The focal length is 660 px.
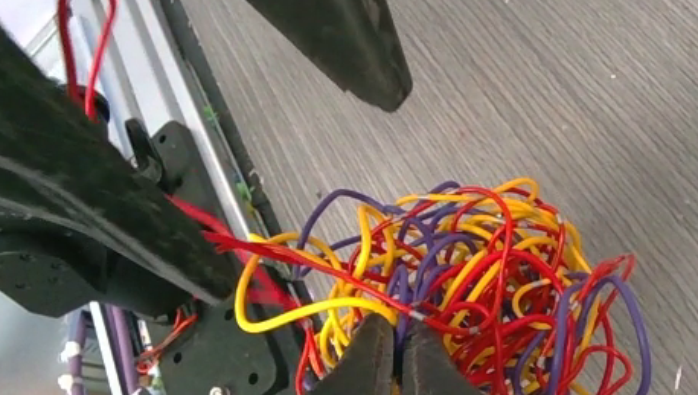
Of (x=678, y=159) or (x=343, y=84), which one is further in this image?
(x=678, y=159)

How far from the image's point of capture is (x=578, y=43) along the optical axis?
0.302m

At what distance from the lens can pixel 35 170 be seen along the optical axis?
0.093 meters

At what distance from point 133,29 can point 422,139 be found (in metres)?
0.285

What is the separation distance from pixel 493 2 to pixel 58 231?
23.1cm

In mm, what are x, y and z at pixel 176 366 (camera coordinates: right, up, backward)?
(-93, -92, -362)

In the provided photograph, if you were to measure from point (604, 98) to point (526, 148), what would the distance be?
40mm

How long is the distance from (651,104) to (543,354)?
6.54 inches

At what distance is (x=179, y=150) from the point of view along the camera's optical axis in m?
0.424

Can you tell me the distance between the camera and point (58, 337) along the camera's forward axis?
0.435 m

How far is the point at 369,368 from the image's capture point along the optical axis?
10.6 centimetres

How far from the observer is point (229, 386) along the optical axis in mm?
337

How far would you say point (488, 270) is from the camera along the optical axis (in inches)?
5.88

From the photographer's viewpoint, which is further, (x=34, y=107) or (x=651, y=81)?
(x=651, y=81)

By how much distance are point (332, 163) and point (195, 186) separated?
94 mm

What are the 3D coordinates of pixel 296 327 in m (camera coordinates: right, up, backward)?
(-0.027, -0.067, -0.341)

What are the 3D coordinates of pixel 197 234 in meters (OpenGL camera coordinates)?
(-0.025, -0.006, -0.112)

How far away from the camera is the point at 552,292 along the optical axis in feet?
0.506

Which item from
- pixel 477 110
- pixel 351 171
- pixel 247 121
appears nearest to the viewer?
pixel 477 110

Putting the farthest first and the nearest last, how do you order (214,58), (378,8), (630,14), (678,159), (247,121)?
(214,58) → (247,121) → (630,14) → (678,159) → (378,8)

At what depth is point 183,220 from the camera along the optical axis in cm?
11.0

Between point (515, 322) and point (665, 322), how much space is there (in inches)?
4.88

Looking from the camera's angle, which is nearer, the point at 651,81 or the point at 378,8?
the point at 378,8
